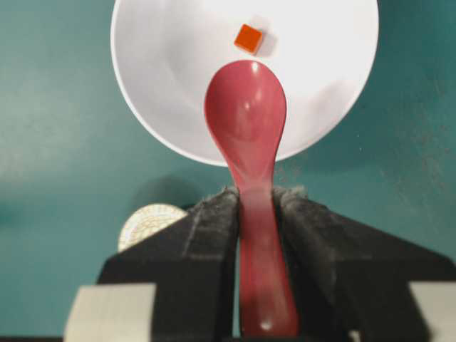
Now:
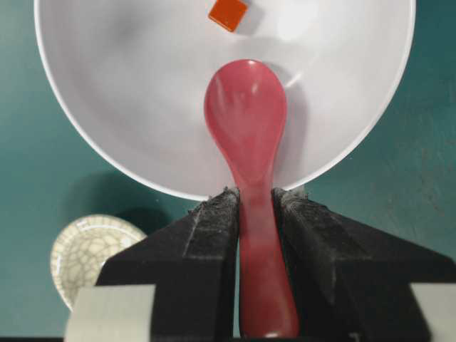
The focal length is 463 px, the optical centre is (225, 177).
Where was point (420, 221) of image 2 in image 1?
[428, 199]
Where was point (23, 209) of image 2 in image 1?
[98, 213]
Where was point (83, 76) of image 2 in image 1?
[143, 88]
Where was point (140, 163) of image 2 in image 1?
[184, 144]
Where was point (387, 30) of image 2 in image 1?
[361, 29]
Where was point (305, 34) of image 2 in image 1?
[308, 49]
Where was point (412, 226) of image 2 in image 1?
[422, 204]
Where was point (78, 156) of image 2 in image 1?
[140, 165]
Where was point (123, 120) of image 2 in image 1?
[172, 118]
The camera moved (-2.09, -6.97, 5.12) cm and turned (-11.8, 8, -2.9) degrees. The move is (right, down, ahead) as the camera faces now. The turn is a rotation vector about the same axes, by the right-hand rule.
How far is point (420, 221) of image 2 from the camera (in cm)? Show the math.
Same point in image 1: (428, 199)
Lens distortion: small
Without the rotation = (428, 199) rotated by (11.8, -8, 2.9) degrees = (357, 112)
Shift in y = 112 - 221 = -109 px
Pixels from centre = 112 - 177 = -65 px
Depth = (focal length * move down - pixels from centre * move ahead) / shift = (463 * (-6.97) - (-65) * 5.12) / (-109) = (-3227.11 - (-332.8)) / (-109) = -2894.31 / (-109) = 26.6 cm
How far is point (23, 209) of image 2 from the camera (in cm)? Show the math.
Same point in image 1: (98, 213)
Lens distortion: small
Without the rotation = (98, 213) rotated by (11.8, -8, 2.9) degrees = (25, 108)
Shift in y = 108 - 209 = -101 px
Pixels from centre = 108 - 177 = -69 px
Depth = (focal length * move down - pixels from centre * move ahead) / shift = (463 * (-6.97) - (-69) * 5.12) / (-101) = (-3227.11 - (-353.28)) / (-101) = -2873.83 / (-101) = 28.5 cm
